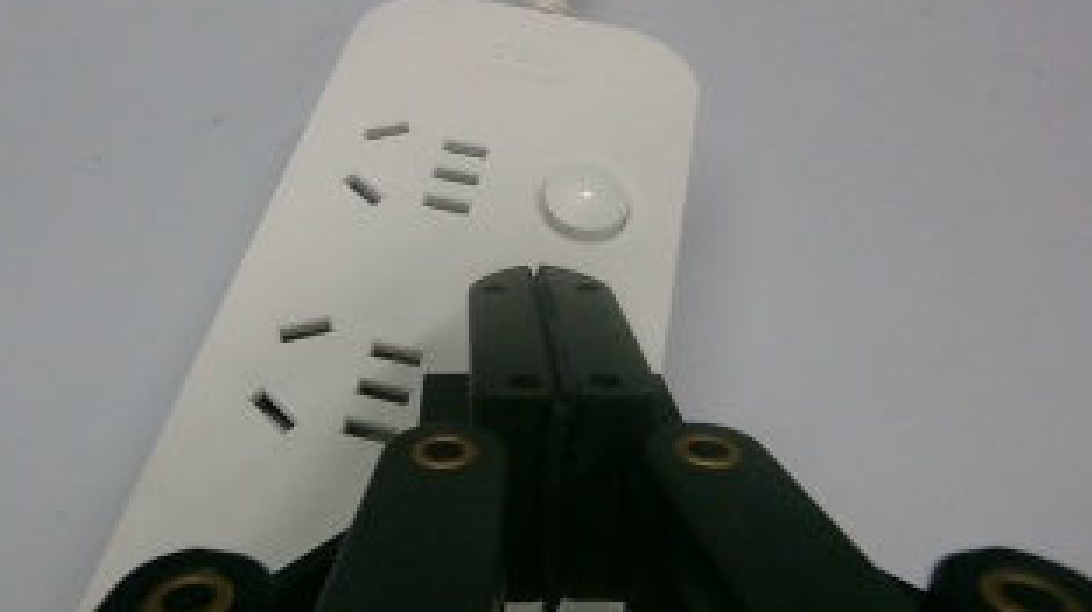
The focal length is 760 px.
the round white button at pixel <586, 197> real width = 0.6 inches.
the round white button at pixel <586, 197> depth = 5.2 inches.
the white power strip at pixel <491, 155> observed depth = 5.4 inches.
